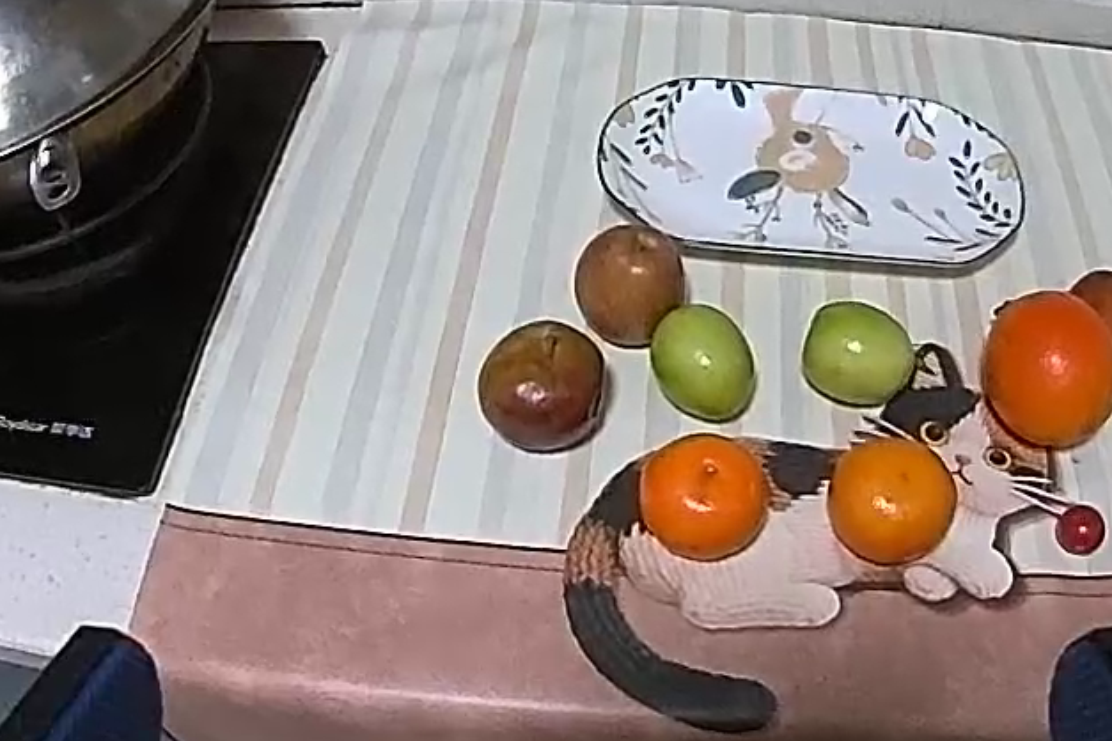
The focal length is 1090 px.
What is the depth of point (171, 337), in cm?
62.4
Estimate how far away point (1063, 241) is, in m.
0.68
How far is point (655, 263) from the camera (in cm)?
59.6
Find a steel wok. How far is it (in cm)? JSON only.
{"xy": [6, 52], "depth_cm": 53.3}
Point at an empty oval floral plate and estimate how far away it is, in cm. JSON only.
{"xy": [807, 172], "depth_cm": 70.8}
